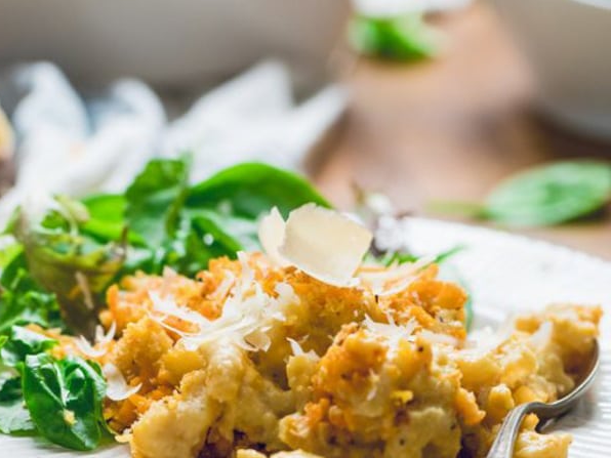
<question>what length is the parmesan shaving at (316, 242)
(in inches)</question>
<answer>approx. 1.3in</answer>
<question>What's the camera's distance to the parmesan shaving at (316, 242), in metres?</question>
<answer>approx. 0.678m</answer>
